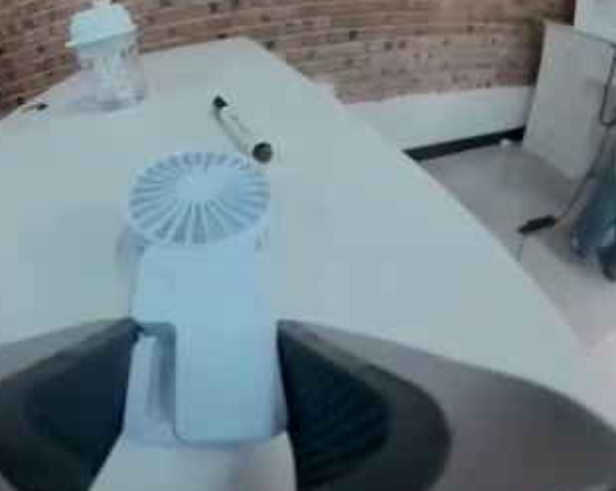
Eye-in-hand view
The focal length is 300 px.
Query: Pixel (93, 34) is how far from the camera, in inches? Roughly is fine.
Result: Roughly 11 inches
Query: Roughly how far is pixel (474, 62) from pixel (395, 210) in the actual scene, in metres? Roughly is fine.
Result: Roughly 1.84 metres
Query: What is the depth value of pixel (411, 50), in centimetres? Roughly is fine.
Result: Roughly 132 centimetres
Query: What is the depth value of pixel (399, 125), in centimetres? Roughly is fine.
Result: Roughly 159 centimetres
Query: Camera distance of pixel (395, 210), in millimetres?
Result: Roughly 202 millimetres
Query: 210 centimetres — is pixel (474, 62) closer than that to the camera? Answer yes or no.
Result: Yes
